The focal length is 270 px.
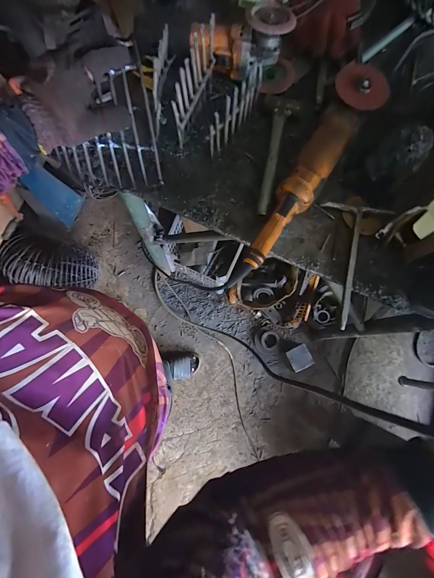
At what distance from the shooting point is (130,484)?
249 millimetres

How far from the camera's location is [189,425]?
1216 millimetres

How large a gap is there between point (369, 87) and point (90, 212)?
1.350m

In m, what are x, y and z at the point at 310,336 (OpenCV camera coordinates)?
(0.440, 0.223, 1.265)

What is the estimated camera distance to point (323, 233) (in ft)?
1.542

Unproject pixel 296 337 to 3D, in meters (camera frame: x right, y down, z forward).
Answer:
(0.384, 0.235, 1.296)

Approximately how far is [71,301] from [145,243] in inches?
24.77

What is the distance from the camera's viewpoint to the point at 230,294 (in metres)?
1.224

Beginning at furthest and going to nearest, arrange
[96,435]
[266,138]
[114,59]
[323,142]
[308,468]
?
1. [266,138]
2. [323,142]
3. [114,59]
4. [308,468]
5. [96,435]

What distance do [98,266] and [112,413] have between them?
47.07 inches

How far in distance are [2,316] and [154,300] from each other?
1078 millimetres

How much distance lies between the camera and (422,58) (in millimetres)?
547

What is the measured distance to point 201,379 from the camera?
4.103ft

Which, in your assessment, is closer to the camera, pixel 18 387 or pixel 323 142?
pixel 18 387

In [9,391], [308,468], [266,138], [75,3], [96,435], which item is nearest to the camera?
[9,391]

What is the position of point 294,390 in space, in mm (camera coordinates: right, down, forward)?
(370, 484, 1276)

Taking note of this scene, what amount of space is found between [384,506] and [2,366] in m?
0.348

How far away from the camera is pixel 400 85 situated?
0.534 m

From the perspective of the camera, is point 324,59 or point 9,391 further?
point 324,59

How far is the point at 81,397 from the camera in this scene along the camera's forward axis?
251mm

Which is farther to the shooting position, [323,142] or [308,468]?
[323,142]

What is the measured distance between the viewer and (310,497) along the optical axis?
0.835 feet

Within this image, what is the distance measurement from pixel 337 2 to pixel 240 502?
831 mm
